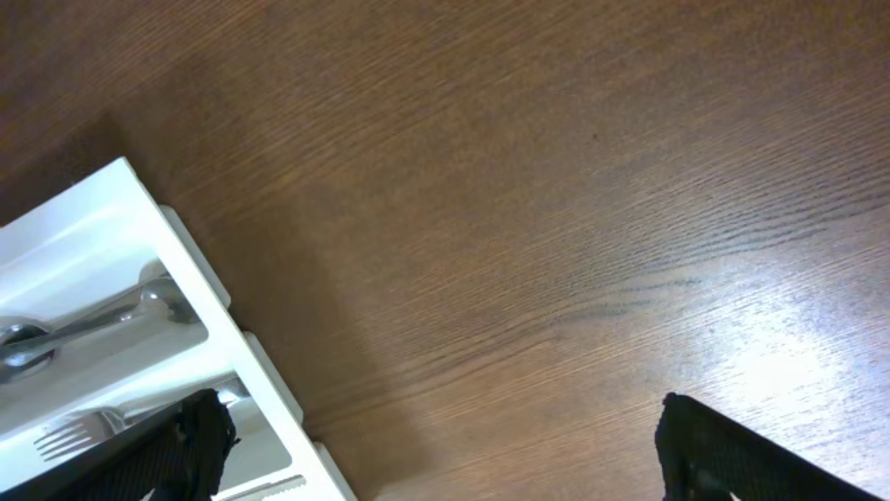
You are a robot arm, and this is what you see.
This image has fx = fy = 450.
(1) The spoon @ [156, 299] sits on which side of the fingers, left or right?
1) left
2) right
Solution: 1)
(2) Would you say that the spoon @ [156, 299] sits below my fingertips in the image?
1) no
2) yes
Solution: 1)
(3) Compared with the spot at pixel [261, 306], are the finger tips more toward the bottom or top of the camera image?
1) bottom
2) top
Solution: 1)
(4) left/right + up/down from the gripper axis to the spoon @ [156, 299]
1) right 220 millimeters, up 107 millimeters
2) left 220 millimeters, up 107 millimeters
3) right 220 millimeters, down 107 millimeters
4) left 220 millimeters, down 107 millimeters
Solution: 4)
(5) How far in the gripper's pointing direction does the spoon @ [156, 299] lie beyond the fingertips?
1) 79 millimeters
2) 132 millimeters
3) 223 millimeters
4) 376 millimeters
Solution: 3)
